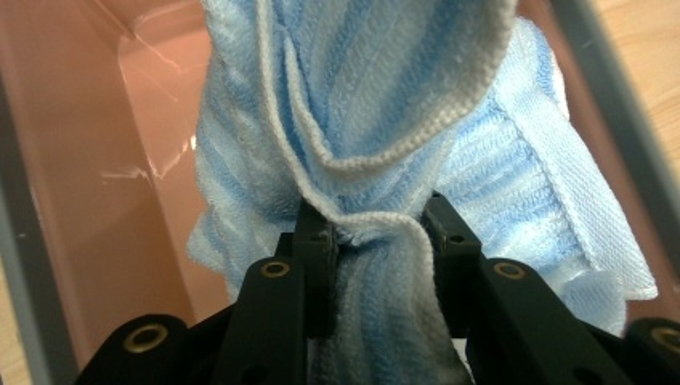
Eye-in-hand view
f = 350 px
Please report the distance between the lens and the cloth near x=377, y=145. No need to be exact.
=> Looks like 8 cm.
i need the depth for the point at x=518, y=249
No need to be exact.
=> It's 10 cm away.
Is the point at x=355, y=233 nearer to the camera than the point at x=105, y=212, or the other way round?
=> The closer one is the point at x=355, y=233.
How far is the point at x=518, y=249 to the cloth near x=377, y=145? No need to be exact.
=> It's about 5 cm.
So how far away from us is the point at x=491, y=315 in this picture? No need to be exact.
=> 6 cm or so.
